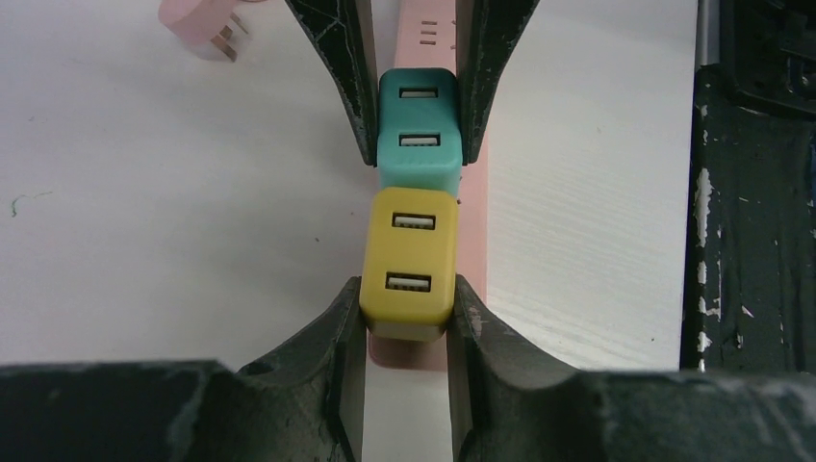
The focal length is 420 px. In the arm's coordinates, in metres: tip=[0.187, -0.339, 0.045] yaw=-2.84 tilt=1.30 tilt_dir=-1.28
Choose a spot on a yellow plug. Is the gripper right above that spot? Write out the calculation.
Yellow plug: pixel (409, 267)
Spot straight below the gripper: (409, 284)
Error right in the image ≈ -0.001 m
Error up in the image ≈ -0.006 m (measured in the arm's xy plane; from this camera angle, the point appears above the landing spot)
Image right, in the arm's axes = (cos(yaw), sin(yaw)) = (cos(-2.84), sin(-2.84)) = (-0.955, -0.297)
Image up, in the arm's axes = (-sin(yaw), cos(yaw)) = (0.297, -0.955)
Move = error right × image right + error up × image up = -0.001 × (-0.955, -0.297) + (-0.006) × (0.297, -0.955) = (-0.001, 0.006) m
New position = tip + move = (0.187, -0.339) + (-0.001, 0.006) = (0.186, -0.333) m
Distance to move = √((-0.001)² + 0.006²) = 0.006 m
Lined up (within 0.02 m)? 0.006 < 0.02, so yes
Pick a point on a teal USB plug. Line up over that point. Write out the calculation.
Teal USB plug: pixel (420, 135)
Spot straight below the gripper: (409, 284)
Error right in the image ≈ 0.002 m
Error up in the image ≈ 0.033 m
Image right, in the arm's axes = (cos(yaw), sin(yaw)) = (cos(-2.84), sin(-2.84)) = (-0.955, -0.297)
Image up, in the arm's axes = (-sin(yaw), cos(yaw)) = (0.297, -0.955)
Move = error right × image right + error up × image up = 0.002 × (-0.955, -0.297) + 0.033 × (0.297, -0.955) = (0.008, -0.032) m
New position = tip + move = (0.187, -0.339) + (0.008, -0.032) = (0.195, -0.371) m
Distance to move = √(0.008² + (-0.032)²) = 0.033 m
Already lined up (within 0.02 m)? 0.033 ≥ 0.02, so no
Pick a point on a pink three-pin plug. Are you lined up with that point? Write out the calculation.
Pink three-pin plug: pixel (196, 19)
Spot straight below the gripper: (409, 284)
Error right in the image ≈ -0.102 m
Error up in the image ≈ 0.132 m
Image right, in the arm's axes = (cos(yaw), sin(yaw)) = (cos(-2.84), sin(-2.84)) = (-0.955, -0.297)
Image up, in the arm's axes = (-sin(yaw), cos(yaw)) = (0.297, -0.955)
Move = error right × image right + error up × image up = -0.102 × (-0.955, -0.297) + 0.132 × (0.297, -0.955) = (0.137, -0.096) m
New position = tip + move = (0.187, -0.339) + (0.137, -0.096) = (0.324, -0.435) m
Distance to move = √(0.137² + (-0.096)²) = 0.167 m
Lined up (within 0.02 m)? 0.167 ≥ 0.02, so no
